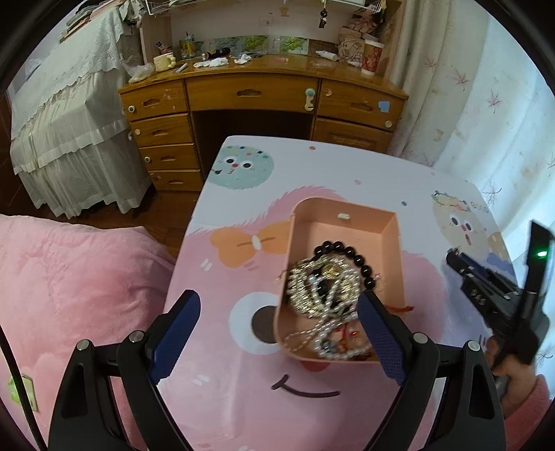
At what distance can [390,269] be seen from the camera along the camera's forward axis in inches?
8.92

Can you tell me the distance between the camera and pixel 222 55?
2.410 feet

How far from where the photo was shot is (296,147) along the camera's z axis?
38.3 centimetres

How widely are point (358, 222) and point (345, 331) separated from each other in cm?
14.2

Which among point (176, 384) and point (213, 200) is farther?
point (213, 200)

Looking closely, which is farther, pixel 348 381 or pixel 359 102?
pixel 359 102

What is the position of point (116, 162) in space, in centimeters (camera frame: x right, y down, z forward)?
(-80.9, -37.0, 81.0)

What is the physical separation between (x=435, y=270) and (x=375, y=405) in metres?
0.205

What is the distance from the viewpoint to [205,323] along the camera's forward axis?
0.672 ft

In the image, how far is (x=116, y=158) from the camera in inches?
31.62

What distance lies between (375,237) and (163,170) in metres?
1.057

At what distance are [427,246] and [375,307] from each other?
0.259m

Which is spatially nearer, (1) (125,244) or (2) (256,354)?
(2) (256,354)

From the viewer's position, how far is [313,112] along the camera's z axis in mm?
697

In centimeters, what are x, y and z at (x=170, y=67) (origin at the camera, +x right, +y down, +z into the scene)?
(-45.8, -73.0, 62.7)

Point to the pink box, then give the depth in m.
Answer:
[347, 229], 0.275 m

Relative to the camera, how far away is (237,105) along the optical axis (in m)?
0.688

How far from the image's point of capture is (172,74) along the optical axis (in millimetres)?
576
